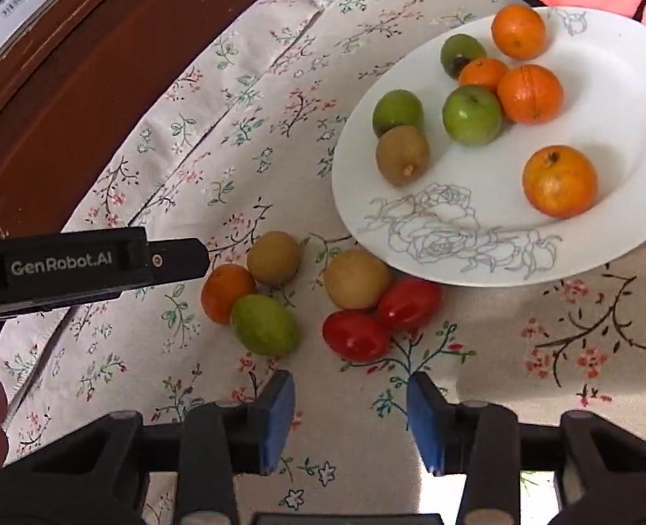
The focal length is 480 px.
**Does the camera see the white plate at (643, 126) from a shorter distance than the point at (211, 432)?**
no

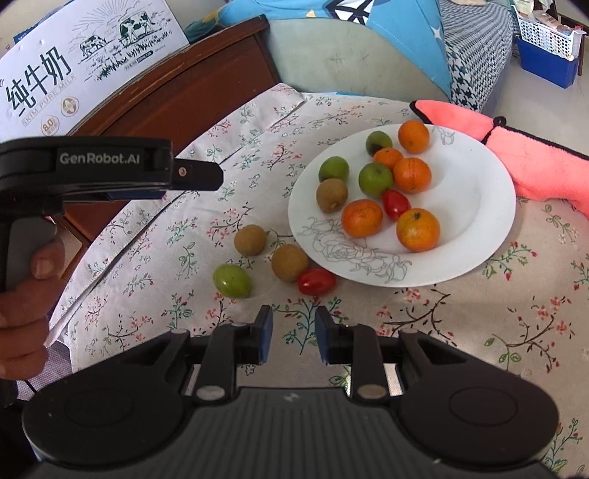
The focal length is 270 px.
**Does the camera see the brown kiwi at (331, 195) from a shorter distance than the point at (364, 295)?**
no

